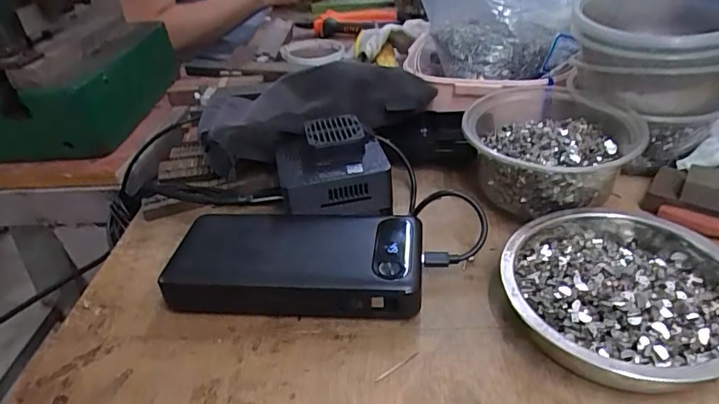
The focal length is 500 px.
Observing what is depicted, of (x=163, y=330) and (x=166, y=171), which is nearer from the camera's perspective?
(x=163, y=330)

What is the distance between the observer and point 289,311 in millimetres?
297

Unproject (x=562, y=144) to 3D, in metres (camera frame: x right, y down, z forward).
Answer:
(0.130, -0.037, 0.324)

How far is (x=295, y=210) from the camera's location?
0.347 metres

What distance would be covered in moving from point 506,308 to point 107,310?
245 millimetres

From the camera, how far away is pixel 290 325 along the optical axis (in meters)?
0.295

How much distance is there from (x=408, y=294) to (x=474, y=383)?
0.186 ft

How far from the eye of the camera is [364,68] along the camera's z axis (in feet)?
1.404

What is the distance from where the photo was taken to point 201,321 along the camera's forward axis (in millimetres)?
302

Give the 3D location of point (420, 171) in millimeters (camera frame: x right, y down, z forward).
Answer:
(51, -26, 425)

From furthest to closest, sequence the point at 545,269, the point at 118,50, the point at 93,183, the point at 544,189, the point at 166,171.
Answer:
the point at 118,50 → the point at 93,183 → the point at 166,171 → the point at 544,189 → the point at 545,269

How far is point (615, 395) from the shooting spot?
242 mm

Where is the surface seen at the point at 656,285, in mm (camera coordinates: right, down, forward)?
(153, 43, 259)

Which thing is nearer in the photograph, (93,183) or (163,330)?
(163,330)

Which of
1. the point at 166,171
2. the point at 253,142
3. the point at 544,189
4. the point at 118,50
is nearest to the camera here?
the point at 544,189

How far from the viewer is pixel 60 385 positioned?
27.4 centimetres

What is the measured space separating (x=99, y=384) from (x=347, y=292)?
0.142 m

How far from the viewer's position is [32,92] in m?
0.529

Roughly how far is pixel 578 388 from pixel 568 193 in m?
0.121

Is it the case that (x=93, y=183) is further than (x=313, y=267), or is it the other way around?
(x=93, y=183)

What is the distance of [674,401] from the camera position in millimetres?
237

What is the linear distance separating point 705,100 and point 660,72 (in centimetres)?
4.9

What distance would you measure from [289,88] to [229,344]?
21.2 centimetres
